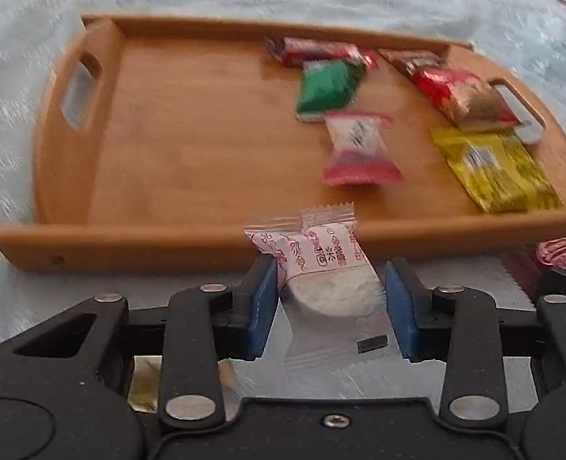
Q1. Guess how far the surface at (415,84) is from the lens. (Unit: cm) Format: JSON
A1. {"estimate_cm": 39.2}

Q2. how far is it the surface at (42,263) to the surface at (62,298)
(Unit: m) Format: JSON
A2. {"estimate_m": 0.019}

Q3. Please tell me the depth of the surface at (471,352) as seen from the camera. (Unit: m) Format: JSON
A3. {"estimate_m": 0.077}

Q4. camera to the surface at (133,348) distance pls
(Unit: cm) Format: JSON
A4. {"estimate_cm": 10.0}

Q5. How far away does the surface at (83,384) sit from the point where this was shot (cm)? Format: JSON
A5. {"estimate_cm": 6.9}

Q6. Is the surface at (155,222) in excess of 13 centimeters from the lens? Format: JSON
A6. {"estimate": true}

